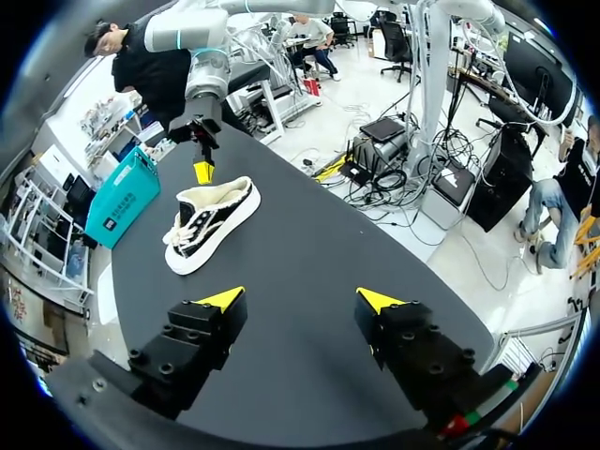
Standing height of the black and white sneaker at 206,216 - 117 millimeters
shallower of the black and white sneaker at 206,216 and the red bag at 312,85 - The black and white sneaker
